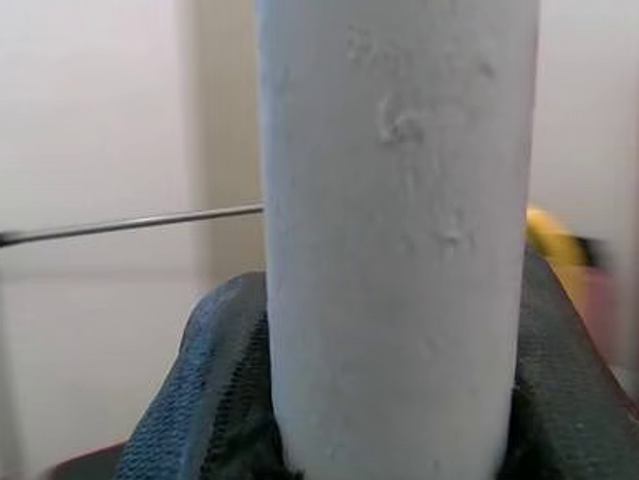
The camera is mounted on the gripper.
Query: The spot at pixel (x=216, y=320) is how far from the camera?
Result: 7.6 cm.
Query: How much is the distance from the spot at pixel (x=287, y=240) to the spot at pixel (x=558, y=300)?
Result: 3.7 cm.
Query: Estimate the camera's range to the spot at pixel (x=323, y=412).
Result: 6.2 cm.
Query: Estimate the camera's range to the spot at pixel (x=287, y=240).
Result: 6.0 cm.
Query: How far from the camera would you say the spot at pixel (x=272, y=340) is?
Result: 6.5 cm.
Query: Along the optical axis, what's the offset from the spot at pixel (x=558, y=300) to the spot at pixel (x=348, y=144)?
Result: -2.2 cm.
